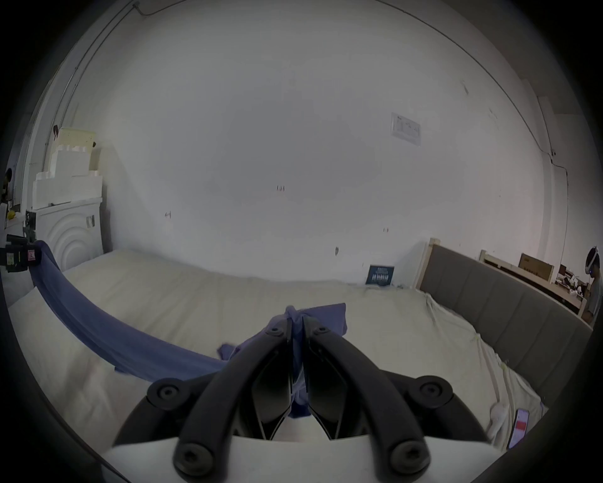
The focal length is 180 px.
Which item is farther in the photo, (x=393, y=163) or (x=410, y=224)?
(x=410, y=224)

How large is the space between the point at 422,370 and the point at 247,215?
0.971 metres

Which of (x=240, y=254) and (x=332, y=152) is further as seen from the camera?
(x=240, y=254)

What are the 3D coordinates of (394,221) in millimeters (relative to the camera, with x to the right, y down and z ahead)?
(538, -117, 949)

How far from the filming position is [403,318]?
0.631m

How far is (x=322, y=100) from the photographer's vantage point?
76.2 cm

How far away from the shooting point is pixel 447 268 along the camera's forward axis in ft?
2.448

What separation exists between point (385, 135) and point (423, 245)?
721mm

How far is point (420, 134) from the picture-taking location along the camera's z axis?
0.833m

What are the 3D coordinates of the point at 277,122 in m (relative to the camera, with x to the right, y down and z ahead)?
(-0.125, -0.608, 0.779)

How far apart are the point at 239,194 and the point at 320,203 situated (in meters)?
0.420

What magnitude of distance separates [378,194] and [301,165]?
0.442 metres

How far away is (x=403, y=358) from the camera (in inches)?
16.49

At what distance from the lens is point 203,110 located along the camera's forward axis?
2.351ft

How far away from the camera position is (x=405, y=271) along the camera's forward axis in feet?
3.388

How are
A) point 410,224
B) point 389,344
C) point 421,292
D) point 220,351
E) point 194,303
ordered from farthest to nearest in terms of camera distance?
point 410,224 → point 421,292 → point 194,303 → point 389,344 → point 220,351

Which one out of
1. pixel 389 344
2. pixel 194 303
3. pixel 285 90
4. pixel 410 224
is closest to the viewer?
pixel 389 344

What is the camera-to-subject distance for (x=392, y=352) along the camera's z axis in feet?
1.465

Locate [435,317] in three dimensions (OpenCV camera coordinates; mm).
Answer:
(594, 333, 604)

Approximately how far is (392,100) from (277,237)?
3.573ft

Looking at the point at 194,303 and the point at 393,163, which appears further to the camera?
the point at 393,163

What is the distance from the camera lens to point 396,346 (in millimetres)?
471

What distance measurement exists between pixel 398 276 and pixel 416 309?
0.363 m
